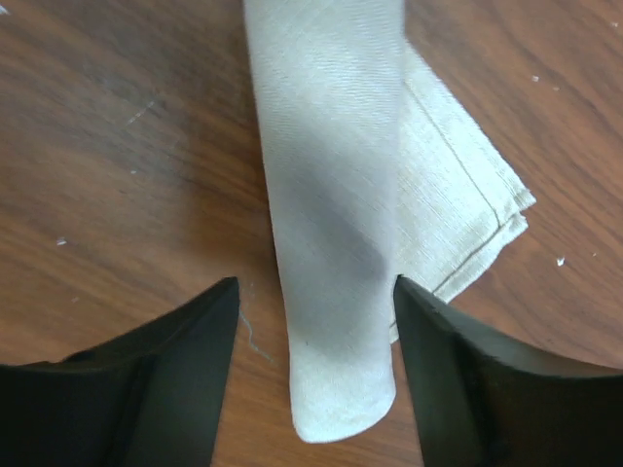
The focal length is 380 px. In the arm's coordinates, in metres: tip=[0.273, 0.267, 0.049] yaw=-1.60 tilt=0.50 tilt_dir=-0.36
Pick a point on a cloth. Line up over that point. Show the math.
Cloth: at (387, 184)
Where the gripper would land: (310, 271)
Offset right in the picture ≈ 0.031 m
Offset up in the picture ≈ 0.036 m
Picture right, in the arm's axes = (cos(yaw), sin(yaw)) = (cos(-1.60), sin(-1.60)) = (-0.029, -1.000)
Picture up, in the arm's axes = (-sin(yaw), cos(yaw)) = (1.000, -0.029)
Move = offset right × picture right + offset up × picture up = 0.031 × (-0.029, -1.000) + 0.036 × (1.000, -0.029) = (0.035, -0.032) m
Target = tip + move = (0.273, 0.267) + (0.035, -0.032) = (0.308, 0.235) m
Distance to move = √(0.035² + (-0.032)²) = 0.047 m
Already lined up (within 0.02 m)? 0.047 ≥ 0.02, so no
